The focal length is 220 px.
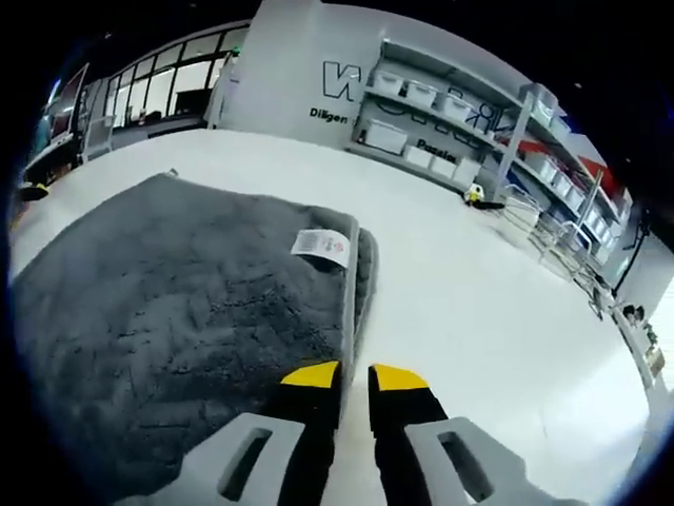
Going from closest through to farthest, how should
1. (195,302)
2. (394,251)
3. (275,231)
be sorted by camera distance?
(195,302) < (275,231) < (394,251)

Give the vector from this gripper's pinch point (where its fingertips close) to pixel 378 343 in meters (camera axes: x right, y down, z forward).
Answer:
(0.010, 0.004, 0.027)

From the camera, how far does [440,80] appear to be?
5.732ft

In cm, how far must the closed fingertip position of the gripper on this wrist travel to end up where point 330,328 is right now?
2.8

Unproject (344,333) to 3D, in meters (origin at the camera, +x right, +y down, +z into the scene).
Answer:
(-0.003, 0.045, 0.136)

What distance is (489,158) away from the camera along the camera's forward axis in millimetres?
2115

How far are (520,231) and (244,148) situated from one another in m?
0.86

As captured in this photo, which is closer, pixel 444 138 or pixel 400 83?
pixel 400 83

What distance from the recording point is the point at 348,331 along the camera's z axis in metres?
0.14

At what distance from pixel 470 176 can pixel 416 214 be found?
206.9cm

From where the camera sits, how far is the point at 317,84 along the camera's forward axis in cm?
195.0

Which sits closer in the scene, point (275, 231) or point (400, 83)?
point (275, 231)

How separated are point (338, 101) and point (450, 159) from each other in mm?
1484

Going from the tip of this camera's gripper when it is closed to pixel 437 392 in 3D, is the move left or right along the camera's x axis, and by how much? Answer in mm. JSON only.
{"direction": "right", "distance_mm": 51}

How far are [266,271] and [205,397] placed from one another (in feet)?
0.33

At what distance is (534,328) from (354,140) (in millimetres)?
2376

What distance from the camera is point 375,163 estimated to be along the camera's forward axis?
2.731ft

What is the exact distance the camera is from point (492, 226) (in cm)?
63.1

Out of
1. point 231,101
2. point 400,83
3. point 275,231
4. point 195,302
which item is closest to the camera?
point 195,302

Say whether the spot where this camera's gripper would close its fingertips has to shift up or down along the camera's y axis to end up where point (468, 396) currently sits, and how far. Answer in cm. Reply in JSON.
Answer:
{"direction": "down", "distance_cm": 4.7}

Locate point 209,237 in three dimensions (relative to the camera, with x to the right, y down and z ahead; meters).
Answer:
(-0.123, -0.021, 0.166)

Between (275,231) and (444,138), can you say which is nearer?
(275,231)

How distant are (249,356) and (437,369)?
0.13m

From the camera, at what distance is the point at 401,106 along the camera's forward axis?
79.30 inches

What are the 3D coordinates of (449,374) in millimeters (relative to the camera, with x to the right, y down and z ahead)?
(78, 87, 144)

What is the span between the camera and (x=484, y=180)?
1987 mm

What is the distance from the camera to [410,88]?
1.54 metres
